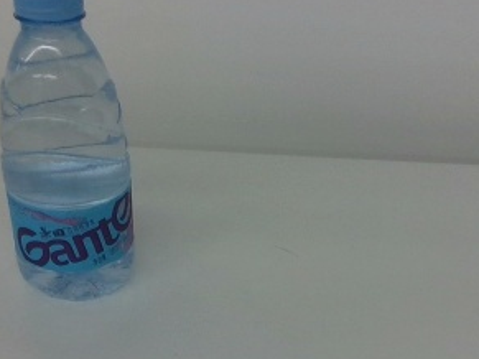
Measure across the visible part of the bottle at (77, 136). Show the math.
Actual span ≈ 6.2 cm
Edge pixels: (0, 141), (124, 133)
Apparent span = √((124 − 0)² + (141 − 133)²) = 124 px
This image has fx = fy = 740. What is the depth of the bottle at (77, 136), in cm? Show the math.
Distance = focal length × actual span ÷ apparent span = 740 × 6.2 ÷ 124 = 37.0 cm
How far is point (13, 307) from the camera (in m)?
0.407
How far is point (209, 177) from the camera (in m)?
0.556
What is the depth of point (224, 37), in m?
0.598
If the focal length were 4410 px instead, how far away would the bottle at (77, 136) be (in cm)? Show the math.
Distance = focal length × actual span ÷ apparent span = 4410 × 6.2 ÷ 124 = 220.5 cm
